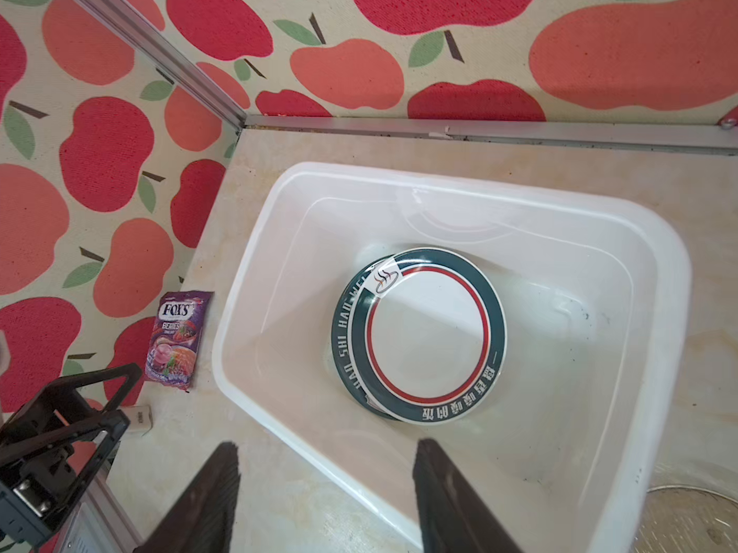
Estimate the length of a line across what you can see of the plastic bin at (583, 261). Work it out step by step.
True span ≈ 33.1 cm
Edges: (229, 295), (667, 413)
Span in pixels = √((667 - 229)² + (413 - 295)²) = 454 px
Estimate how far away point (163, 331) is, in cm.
65.1
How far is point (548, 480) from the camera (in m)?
0.333
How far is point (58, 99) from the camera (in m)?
0.542
